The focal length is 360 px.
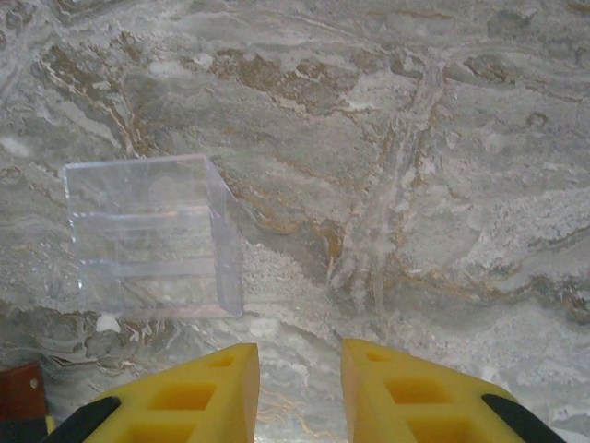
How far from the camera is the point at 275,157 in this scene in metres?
0.290

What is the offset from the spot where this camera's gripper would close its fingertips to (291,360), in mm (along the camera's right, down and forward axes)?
(-5, 72, 187)

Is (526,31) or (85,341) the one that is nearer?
(526,31)

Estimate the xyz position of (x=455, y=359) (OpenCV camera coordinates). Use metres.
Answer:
(0.118, 0.102, 0.265)

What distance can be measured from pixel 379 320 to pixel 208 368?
21.9cm

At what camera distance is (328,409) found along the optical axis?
0.901 ft

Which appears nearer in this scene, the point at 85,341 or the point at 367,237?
the point at 367,237

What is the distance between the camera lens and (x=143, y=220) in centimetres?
30.0

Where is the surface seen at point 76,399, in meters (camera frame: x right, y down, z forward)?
(-0.185, 0.149, 0.300)

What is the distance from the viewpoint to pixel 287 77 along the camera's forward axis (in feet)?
0.959

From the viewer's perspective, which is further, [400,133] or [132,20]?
[132,20]

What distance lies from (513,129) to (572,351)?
0.167 meters

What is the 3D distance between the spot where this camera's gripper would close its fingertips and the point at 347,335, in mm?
193

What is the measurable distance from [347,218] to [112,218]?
19.6 centimetres

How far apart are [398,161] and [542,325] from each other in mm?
159

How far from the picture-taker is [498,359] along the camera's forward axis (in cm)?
26.2

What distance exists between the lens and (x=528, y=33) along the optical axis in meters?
0.272

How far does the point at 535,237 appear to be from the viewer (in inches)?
10.36

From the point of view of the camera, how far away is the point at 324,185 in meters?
0.284

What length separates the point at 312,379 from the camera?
0.277 metres

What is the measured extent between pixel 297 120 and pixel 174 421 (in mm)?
259

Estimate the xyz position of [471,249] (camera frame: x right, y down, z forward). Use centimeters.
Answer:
(13.1, 2.1, 26.8)

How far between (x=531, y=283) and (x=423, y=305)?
79mm

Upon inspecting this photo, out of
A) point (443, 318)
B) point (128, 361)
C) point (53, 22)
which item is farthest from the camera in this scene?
point (53, 22)

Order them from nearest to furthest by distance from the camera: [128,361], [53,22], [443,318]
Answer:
[443,318]
[128,361]
[53,22]

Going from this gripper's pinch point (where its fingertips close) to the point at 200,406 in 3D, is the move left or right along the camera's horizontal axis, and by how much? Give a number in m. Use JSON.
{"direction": "left", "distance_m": 0.020}

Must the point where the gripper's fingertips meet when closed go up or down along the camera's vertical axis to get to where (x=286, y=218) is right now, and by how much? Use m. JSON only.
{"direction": "up", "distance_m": 0.038}
